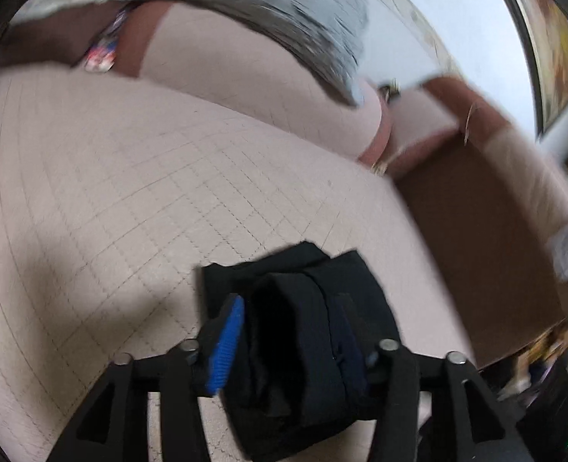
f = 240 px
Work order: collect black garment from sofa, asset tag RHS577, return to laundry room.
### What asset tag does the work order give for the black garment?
The asset tag given for the black garment is RHS577.

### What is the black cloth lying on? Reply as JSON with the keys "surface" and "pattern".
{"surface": "sofa seat", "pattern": "quilted diamonds"}

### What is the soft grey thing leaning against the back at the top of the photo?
A grey cushion or pillow

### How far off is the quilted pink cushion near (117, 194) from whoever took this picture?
21.0 centimeters.

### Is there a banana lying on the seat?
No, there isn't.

